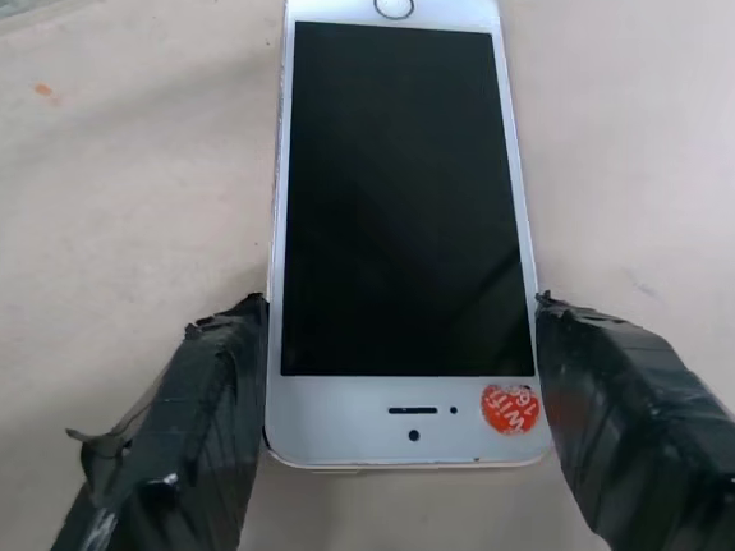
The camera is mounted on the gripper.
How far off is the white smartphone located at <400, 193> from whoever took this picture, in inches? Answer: 4.5 inches
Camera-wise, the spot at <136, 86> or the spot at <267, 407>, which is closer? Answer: the spot at <267, 407>
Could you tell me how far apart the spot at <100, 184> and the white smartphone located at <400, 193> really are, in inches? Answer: 2.8 inches
